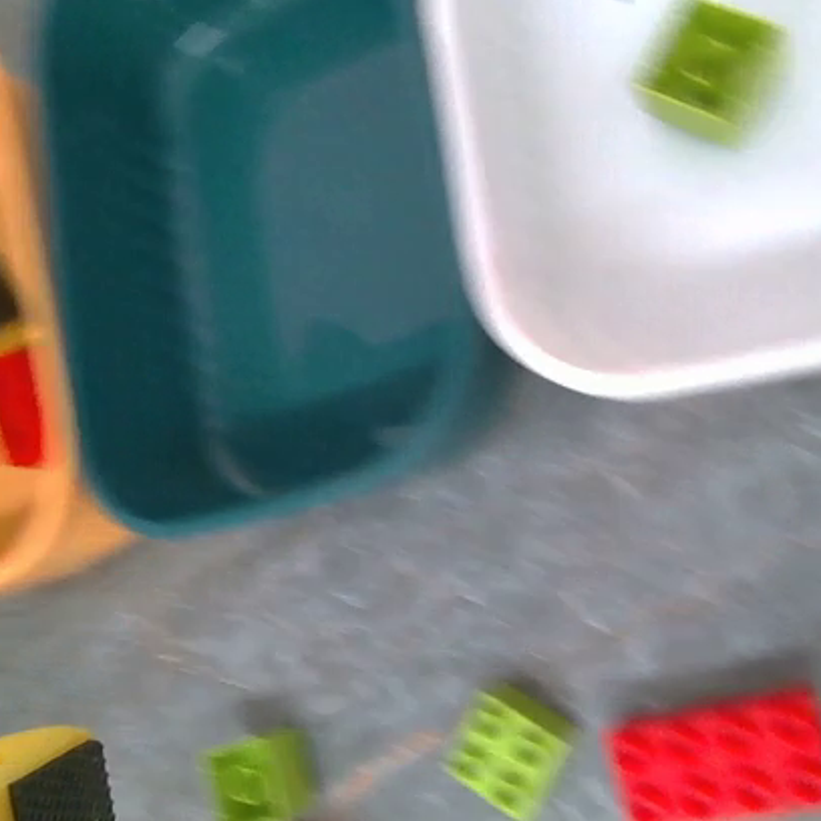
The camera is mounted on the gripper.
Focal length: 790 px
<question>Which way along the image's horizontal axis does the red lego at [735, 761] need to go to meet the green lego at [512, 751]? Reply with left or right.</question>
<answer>left</answer>
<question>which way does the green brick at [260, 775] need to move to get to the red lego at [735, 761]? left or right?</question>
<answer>right</answer>
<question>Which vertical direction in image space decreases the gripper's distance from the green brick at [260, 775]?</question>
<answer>down</answer>
